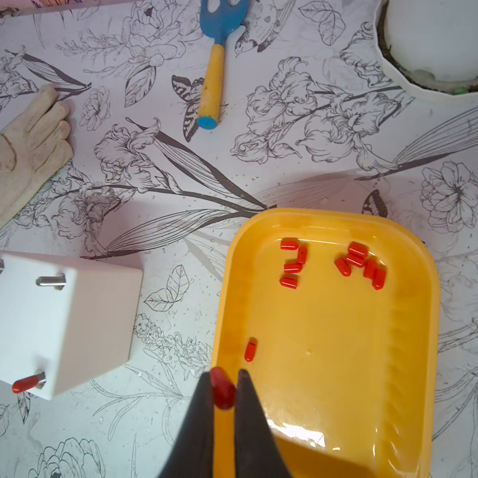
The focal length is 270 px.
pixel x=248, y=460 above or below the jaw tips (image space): below
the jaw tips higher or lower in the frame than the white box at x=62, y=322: lower
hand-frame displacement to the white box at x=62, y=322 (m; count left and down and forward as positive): [0.142, 0.083, 0.116]
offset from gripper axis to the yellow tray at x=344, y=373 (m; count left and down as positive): [-0.118, 0.143]
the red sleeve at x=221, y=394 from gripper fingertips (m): 0.006
